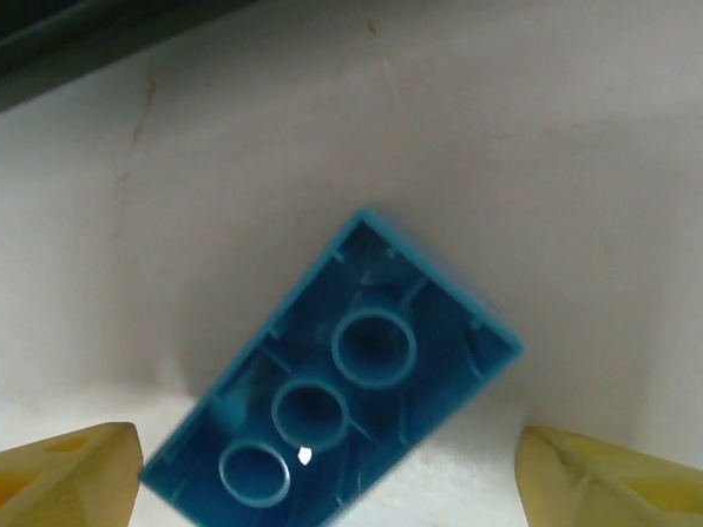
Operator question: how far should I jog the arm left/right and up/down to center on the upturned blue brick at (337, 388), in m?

Slide 0.001 meters to the right and 0.023 meters up.

